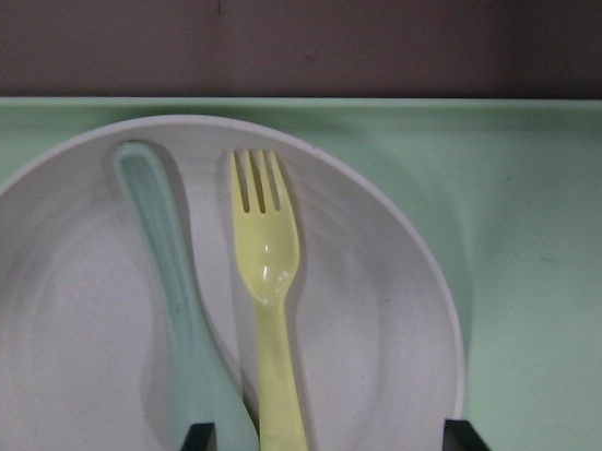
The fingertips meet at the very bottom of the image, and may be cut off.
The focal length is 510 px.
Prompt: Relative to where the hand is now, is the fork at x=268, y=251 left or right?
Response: left

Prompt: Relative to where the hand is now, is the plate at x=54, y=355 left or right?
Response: left

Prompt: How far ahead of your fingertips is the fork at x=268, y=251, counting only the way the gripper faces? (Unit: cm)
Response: 3.7

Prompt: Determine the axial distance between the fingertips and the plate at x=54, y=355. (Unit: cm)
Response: 5.0

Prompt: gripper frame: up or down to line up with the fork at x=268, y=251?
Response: up

